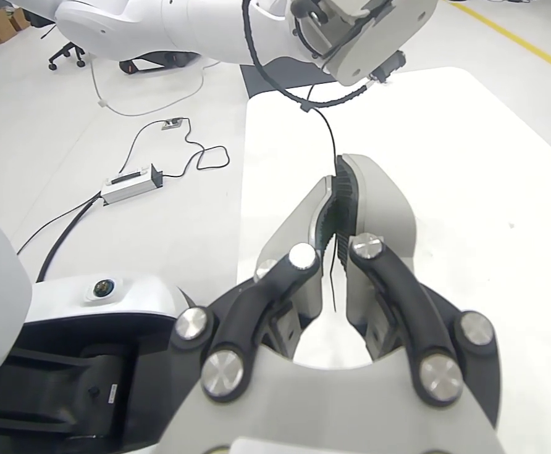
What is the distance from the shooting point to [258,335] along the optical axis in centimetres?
7.3

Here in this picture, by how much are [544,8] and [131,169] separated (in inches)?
166.77

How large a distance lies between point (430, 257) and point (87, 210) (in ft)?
5.39

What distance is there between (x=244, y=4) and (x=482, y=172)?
46.7 cm

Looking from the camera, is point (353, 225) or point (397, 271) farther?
point (353, 225)

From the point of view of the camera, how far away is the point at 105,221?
150.0 cm

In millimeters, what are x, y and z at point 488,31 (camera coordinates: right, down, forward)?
(2016, -1831, 2222)

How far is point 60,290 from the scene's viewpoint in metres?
0.88

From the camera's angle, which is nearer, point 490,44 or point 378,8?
point 378,8

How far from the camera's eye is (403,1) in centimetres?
9.9

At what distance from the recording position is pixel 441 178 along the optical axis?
471 millimetres

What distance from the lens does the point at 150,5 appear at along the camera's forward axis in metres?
0.27

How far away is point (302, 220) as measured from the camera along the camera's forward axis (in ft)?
0.34

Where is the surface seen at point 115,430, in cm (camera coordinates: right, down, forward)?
(-35.3, 44.9, 74.7)

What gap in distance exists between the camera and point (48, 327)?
83.4 cm

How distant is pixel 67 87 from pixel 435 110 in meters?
3.14

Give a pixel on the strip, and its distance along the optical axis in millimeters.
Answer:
(330, 133), 595 millimeters

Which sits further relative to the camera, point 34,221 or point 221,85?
point 221,85
